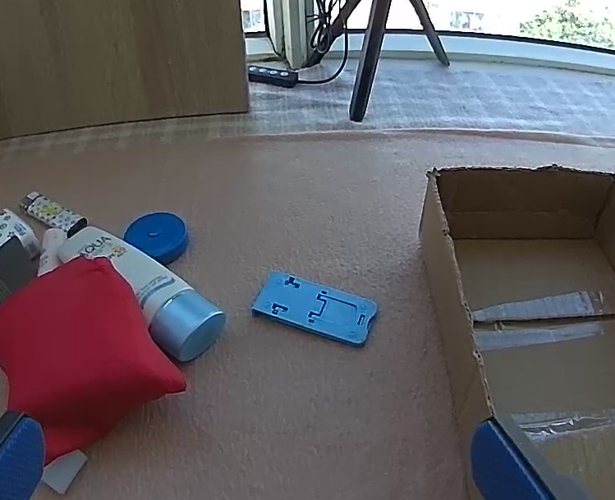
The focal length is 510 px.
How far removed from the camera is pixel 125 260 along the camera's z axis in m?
0.327

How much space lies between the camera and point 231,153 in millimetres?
463

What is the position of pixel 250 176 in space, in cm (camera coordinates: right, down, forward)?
(-4.9, -6.4, 43.8)

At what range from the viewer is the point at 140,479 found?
0.818ft

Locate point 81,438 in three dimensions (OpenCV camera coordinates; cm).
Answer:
(-12.5, 10.5, 25.0)

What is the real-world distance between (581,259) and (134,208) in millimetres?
367

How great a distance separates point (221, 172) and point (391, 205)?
0.498ft

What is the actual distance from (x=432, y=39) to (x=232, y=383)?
468mm

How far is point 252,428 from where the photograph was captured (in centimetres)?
27.4

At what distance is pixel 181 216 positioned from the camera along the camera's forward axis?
0.402 metres

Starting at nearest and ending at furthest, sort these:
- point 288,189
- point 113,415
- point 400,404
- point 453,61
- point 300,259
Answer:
point 113,415 → point 400,404 → point 300,259 → point 288,189 → point 453,61

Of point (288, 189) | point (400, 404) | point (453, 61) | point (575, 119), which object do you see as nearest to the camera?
point (400, 404)

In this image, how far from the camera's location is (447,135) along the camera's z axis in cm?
48.1

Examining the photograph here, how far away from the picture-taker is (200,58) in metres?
0.480

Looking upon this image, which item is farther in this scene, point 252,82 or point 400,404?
point 252,82

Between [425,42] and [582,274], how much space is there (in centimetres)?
39.7

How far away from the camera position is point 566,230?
14.43 inches

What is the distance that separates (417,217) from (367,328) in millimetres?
119

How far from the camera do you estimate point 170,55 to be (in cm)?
47.7

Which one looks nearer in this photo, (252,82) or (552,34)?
(252,82)

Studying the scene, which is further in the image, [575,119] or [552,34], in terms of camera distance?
[552,34]

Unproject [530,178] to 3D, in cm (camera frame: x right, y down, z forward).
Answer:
(16.2, -5.2, 34.0)

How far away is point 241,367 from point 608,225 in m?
0.299
